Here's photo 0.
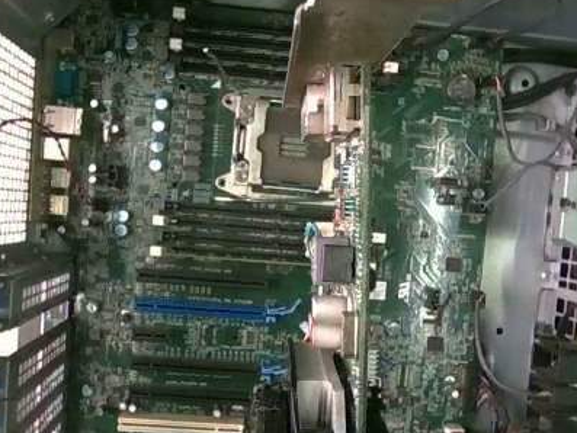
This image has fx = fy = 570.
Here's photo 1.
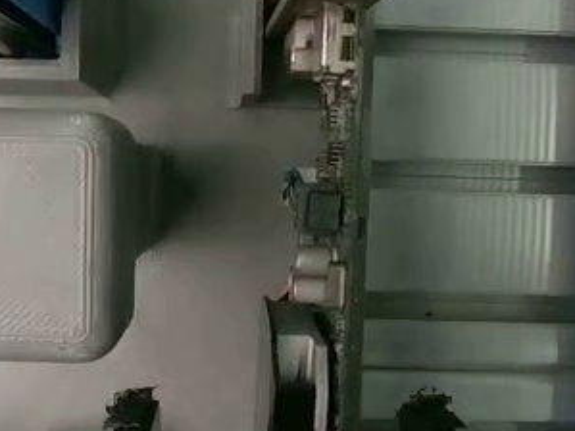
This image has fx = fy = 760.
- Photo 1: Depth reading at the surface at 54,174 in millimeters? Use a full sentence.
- Seen from the camera, the surface at 54,174 lies at a depth of 81 mm.
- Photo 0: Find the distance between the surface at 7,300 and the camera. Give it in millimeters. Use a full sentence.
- Looking through the camera, the surface at 7,300 is about 280 mm away.
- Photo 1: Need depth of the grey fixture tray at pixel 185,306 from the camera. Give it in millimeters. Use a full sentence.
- As far as I can tell, the grey fixture tray at pixel 185,306 is 224 mm from the camera.
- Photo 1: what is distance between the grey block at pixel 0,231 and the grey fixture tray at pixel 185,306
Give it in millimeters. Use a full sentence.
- Going straight from the grey block at pixel 0,231 to the grey fixture tray at pixel 185,306 covers 145 mm.
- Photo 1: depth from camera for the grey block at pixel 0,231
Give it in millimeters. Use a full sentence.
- The range from the camera to the grey block at pixel 0,231 is 81 mm.
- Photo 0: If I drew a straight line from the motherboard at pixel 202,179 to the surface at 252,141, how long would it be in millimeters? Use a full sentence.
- The 3D distance between the motherboard at pixel 202,179 and the surface at 252,141 comes to 42 mm.
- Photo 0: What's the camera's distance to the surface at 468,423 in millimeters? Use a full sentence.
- The camera is separated from the surface at 468,423 by 409 mm.
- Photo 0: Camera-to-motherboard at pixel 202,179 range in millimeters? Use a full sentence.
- Measured from the camera, the motherboard at pixel 202,179 is 392 mm away.
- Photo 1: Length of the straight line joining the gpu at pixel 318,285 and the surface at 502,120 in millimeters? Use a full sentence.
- The Euclidean distance from the gpu at pixel 318,285 to the surface at 502,120 measures 105 mm.
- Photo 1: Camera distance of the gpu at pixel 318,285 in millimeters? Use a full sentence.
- The z-distance from the camera to the gpu at pixel 318,285 is 154 mm.
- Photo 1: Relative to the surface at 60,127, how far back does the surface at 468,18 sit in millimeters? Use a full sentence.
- Relative to the camera, the surface at 468,18 is deeper than the surface at 60,127 by 146 mm.
